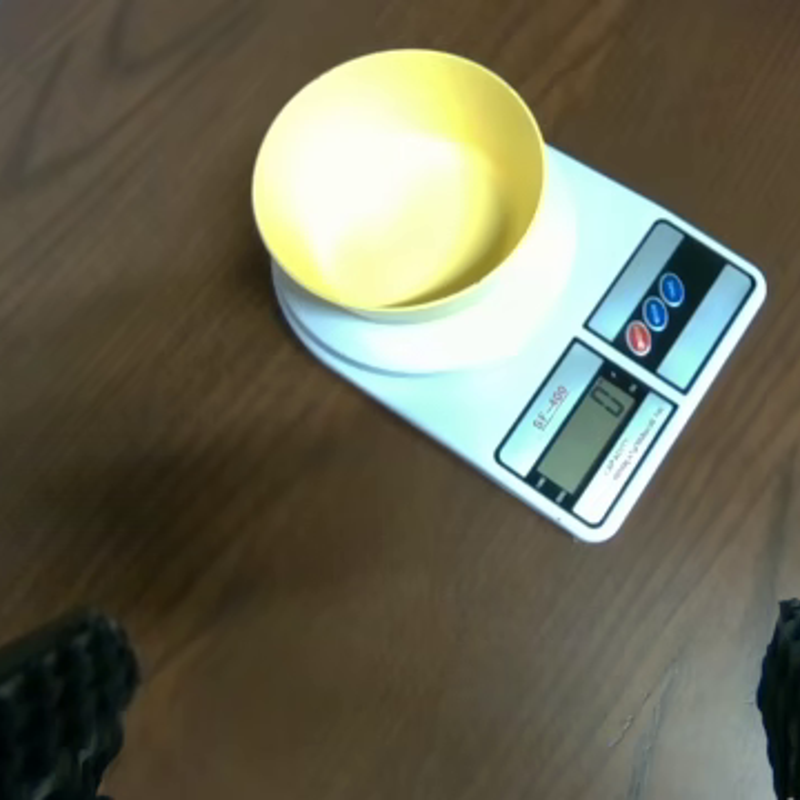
> i need the depth for the display at [607, 403]
Report lengths in centimetres. No need to be exact. Write numbers in words.
Thirty-two centimetres
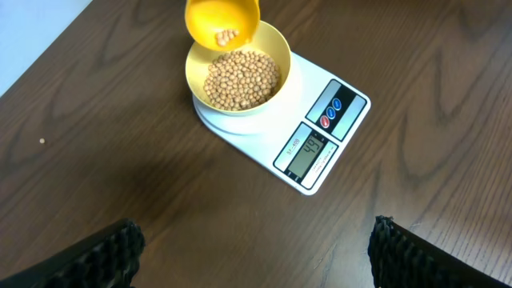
> i need the depth for the pale yellow bowl at [269, 43]
Report lengths in centimetres. No need to be exact. Write numbers in words.
Thirty-one centimetres
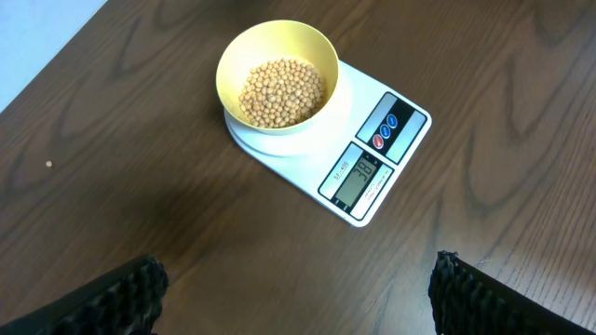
> i need the depth for the white scale at [342, 159]
Report lengths in centimetres. No need to be exact. Write numbers in words.
Thirty-two centimetres
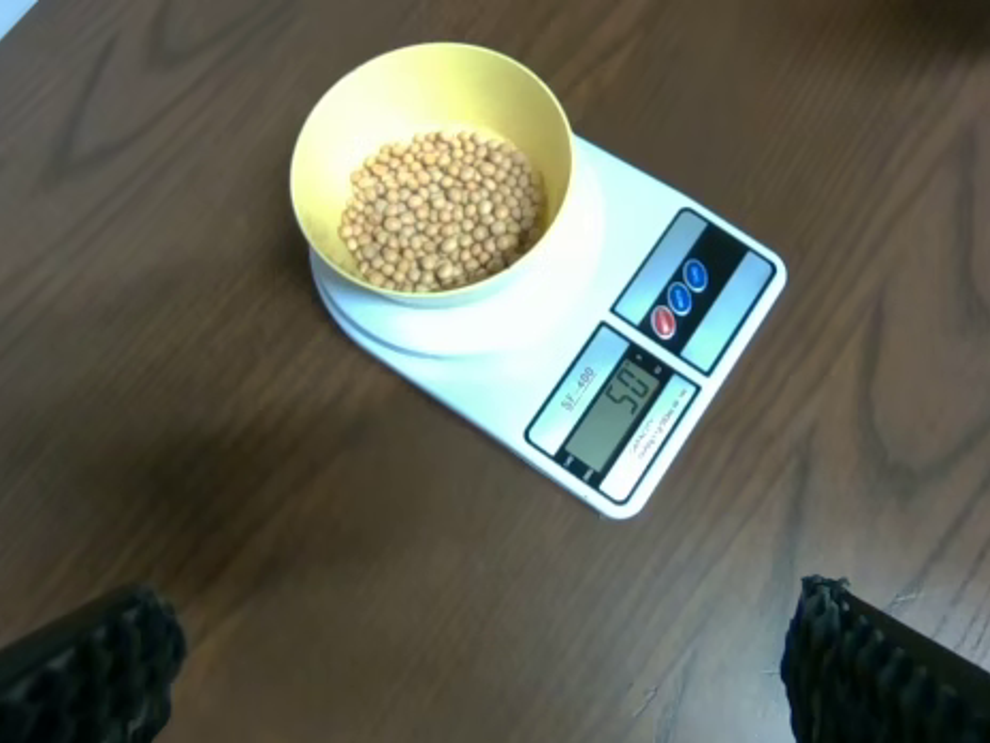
> i need the depth for the pale yellow-green bowl at [436, 86]
Report lengths in centimetres. No need to be exact. Write numbers in words.
Thirty-two centimetres
